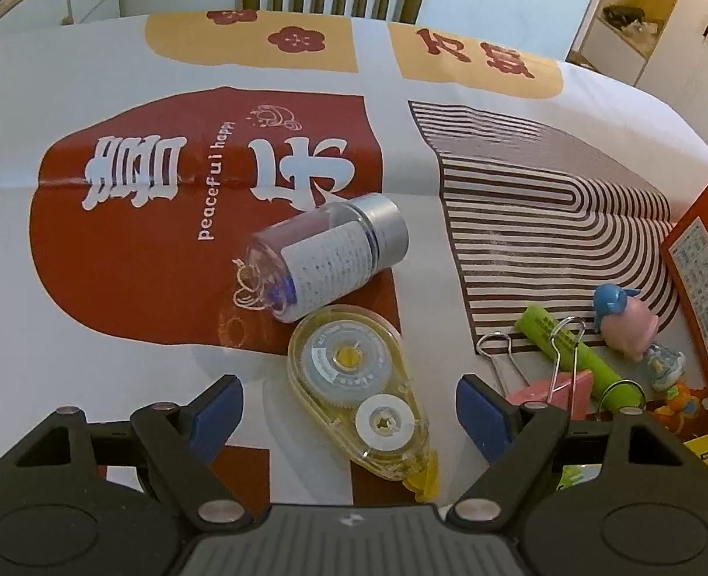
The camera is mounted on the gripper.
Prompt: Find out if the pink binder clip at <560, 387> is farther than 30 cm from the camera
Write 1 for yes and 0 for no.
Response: 0

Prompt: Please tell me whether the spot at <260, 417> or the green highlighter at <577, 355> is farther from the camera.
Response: the green highlighter at <577, 355>

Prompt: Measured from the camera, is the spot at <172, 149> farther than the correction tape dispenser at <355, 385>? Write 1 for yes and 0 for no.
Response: 1

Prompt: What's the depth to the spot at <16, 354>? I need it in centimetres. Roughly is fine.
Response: ~16 cm

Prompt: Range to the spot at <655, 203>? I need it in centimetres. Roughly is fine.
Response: ~30 cm

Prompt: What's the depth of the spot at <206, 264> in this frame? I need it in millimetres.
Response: ~205 mm

